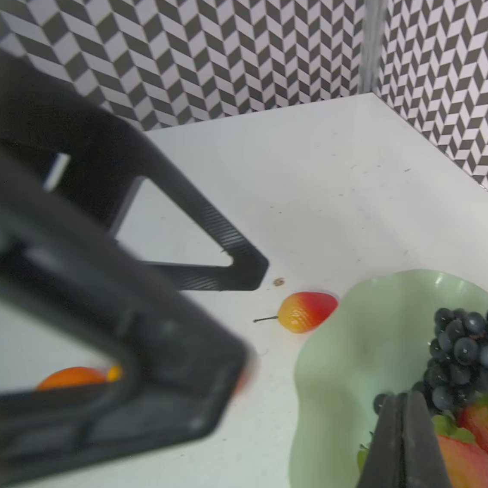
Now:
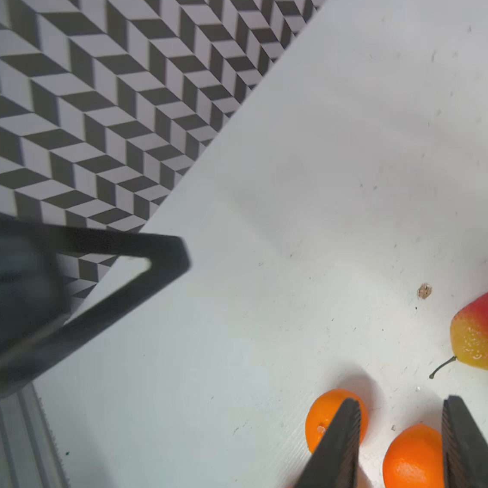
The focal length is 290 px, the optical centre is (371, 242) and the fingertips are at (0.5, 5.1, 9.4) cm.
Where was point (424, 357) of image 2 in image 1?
[257, 311]
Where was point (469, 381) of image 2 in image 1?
[277, 333]
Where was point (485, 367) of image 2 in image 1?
[292, 330]
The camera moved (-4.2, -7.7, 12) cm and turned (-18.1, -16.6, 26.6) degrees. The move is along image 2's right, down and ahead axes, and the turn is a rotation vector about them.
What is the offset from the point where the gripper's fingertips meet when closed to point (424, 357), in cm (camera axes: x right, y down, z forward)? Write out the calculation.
Match in image 1: (257, 311)
Lens distortion: small
With the camera's turn undone = (257, 311) rotated by (18.1, 16.6, -26.6) degrees = (365, 241)
Disparity in y = 241 − 357 = -116 px
Pixels from centre = 241 − 242 = -1 px
Depth = (focal length × move down − pixels from centre × move ahead) ÷ disparity = (290 × (-7.7) − (-1) × 12) ÷ (-116) = (-2233 − (-12)) ÷ (-116) = -2221 ÷ (-116) = 19.1 cm
Right of the camera ≈ 3.5 cm
Down from the camera ≈ 7.1 cm
Offset = (right, down, depth) − fingertips = (3.5, 7.1, 19.1) − (0.5, 5.1, 9.4) = (3.0, 2.0, 9.7) cm
Between the fingers? no
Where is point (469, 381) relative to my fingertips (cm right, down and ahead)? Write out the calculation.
Match in image 1: (277, 333)
Lens distortion: small
With the camera's turn undone = (277, 333) rotated by (18.1, 16.6, -26.6) degrees = (390, 250)
Disparity in y = 250 − 381 = -131 px
Pixels from centre = 250 − 242 = 8 px
Depth = (focal length × move down − pixels from centre × move ahead) ÷ disparity = (290 × (-7.7) − 8 × 12) ÷ (-131) = (-2233 − 96) ÷ (-131) = -2329 ÷ (-131) = 17.8 cm
Right of the camera ≈ 6.0 cm
Down from the camera ≈ 8.0 cm
Offset = (right, down, depth) − fingertips = (6.0, 8.0, 17.8) − (0.5, 5.1, 9.4) = (5.5, 2.9, 8.4) cm
Between the fingers? no
